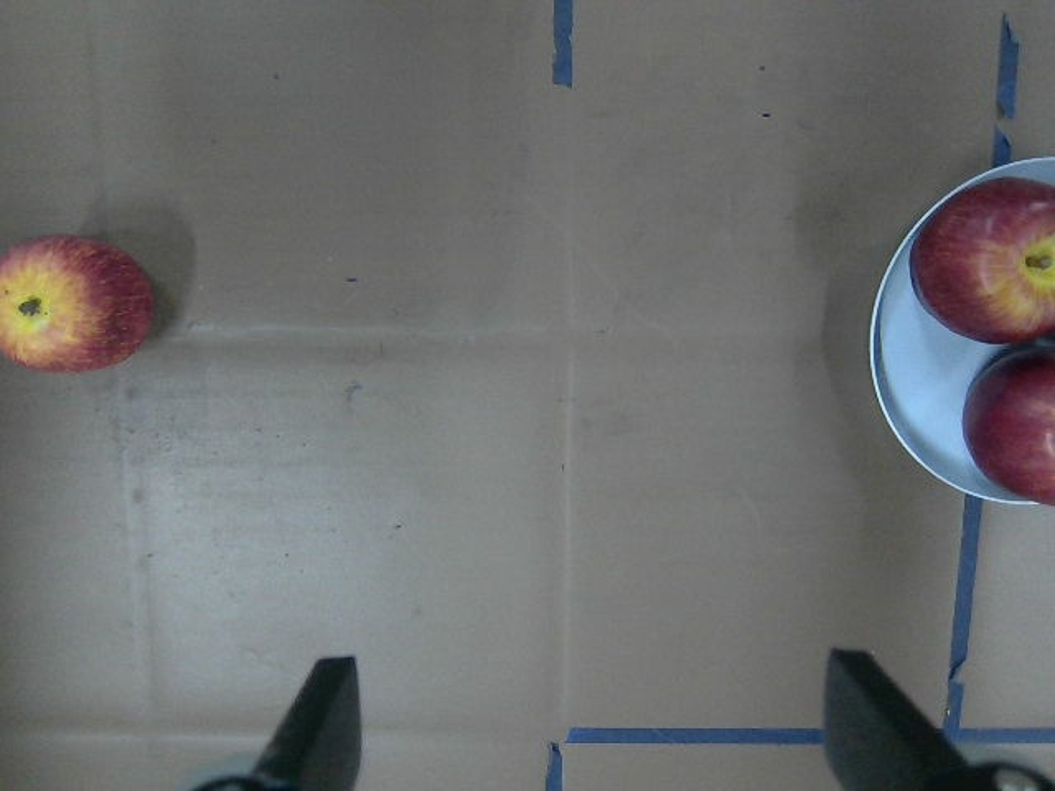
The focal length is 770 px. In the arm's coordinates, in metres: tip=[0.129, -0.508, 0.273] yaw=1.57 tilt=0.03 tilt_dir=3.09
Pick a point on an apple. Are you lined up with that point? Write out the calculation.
Apple: at (75, 292)
Spot straight below the gripper: (555, 464)
Offset right in the image ≈ -0.229 m
Offset up in the image ≈ 0.098 m
Image right, in the arm's axes = (cos(yaw), sin(yaw)) = (cos(1.57), sin(1.57)) = (0.001, 1.000)
Image up, in the arm's axes = (-sin(yaw), cos(yaw)) = (-1.000, 0.001)
Move = offset right × image right + offset up × image up = -0.229 × (0.001, 1.000) + 0.098 × (-1.000, 0.001) = (-0.098, -0.229) m
Target = tip + move = (0.129, -0.508) + (-0.098, -0.229) = (0.031, -0.737) m
Length of the move = √((-0.098)² + (-0.229)²) = 0.249 m
Lined up (within 0.02 m)? 0.249 ≥ 0.02, so no
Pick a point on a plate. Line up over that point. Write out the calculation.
Plate: at (925, 366)
Spot straight below the gripper: (555, 464)
Offset right in the image ≈ 0.200 m
Offset up in the image ≈ 0.052 m
Image right, in the arm's axes = (cos(yaw), sin(yaw)) = (cos(1.57), sin(1.57)) = (0.001, 1.000)
Image up, in the arm's axes = (-sin(yaw), cos(yaw)) = (-1.000, 0.001)
Move = offset right × image right + offset up × image up = 0.200 × (0.001, 1.000) + 0.052 × (-1.000, 0.001) = (-0.052, 0.200) m
Target = tip + move = (0.129, -0.508) + (-0.052, 0.200) = (0.077, -0.308) m
Length of the move = √((-0.052)² + 0.200²) = 0.207 m
Lined up to begin with (within 0.02 m)? 0.207 ≥ 0.02, so no
